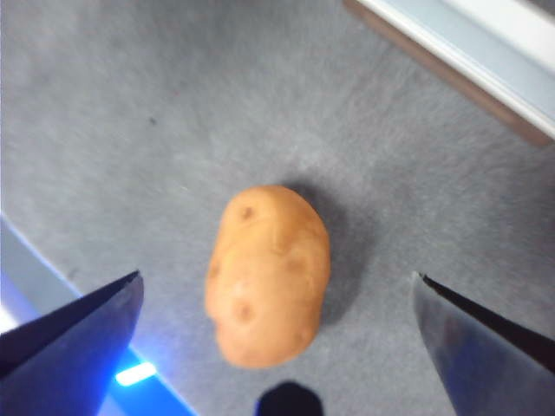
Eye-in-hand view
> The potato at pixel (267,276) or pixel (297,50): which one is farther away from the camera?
Of the potato at pixel (267,276) and pixel (297,50), the one sitting further away is pixel (297,50).
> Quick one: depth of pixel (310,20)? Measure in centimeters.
Pixel (310,20) lies at roughly 24.5 centimeters from the camera.
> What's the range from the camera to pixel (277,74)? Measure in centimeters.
The distance between the lens and pixel (277,74) is 24.6 centimeters.
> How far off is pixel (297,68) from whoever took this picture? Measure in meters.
The z-distance from the camera to pixel (297,68) is 0.244 meters.
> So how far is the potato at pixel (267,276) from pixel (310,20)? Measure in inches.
The direct distance between the potato at pixel (267,276) and pixel (310,20) works out to 6.5 inches.
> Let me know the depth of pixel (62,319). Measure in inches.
Pixel (62,319) sits 3.0 inches from the camera.
